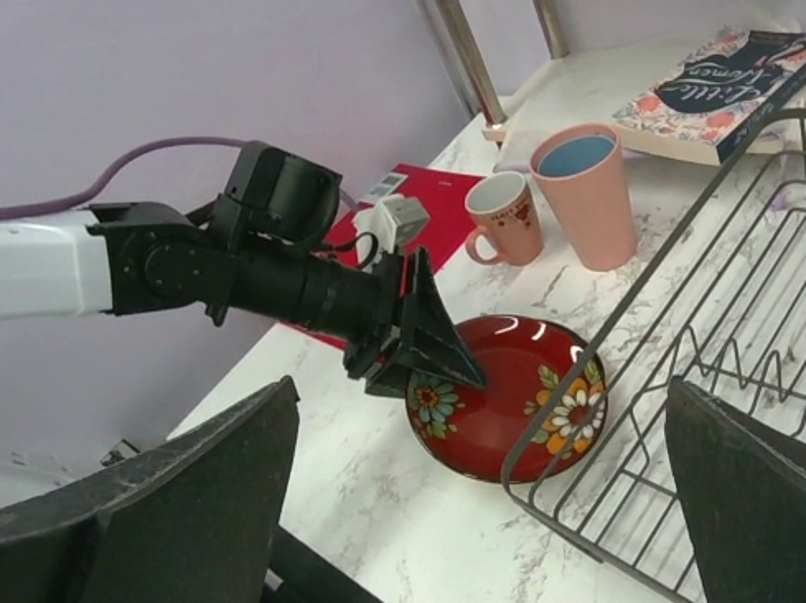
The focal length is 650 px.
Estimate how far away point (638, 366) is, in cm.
55.6
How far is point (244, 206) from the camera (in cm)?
42.6
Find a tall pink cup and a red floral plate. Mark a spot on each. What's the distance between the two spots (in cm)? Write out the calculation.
Tall pink cup: pixel (592, 154), depth ~ 61.3 cm
Red floral plate: pixel (467, 425), depth ~ 53.0 cm
Gap across the image ~ 27.0 cm
Depth gap = 61.3 - 53.0 = 8.3 cm
Straight-line distance = sqrt(gap across the image**2 + depth gap**2) = sqrt(27.0**2 + 8.3**2) = 28.2 cm
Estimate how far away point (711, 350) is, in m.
0.539
